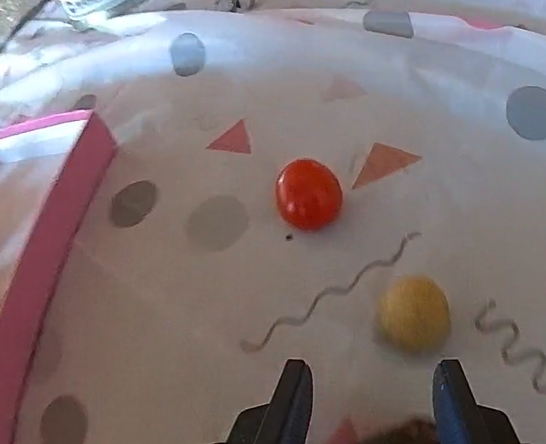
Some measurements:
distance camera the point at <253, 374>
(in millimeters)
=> 169
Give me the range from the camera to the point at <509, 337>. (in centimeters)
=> 14.8
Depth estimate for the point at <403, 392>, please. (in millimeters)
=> 149
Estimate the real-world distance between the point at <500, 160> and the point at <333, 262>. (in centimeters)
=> 9.6
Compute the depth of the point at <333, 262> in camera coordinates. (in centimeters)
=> 18.7
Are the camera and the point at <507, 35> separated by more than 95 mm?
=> yes
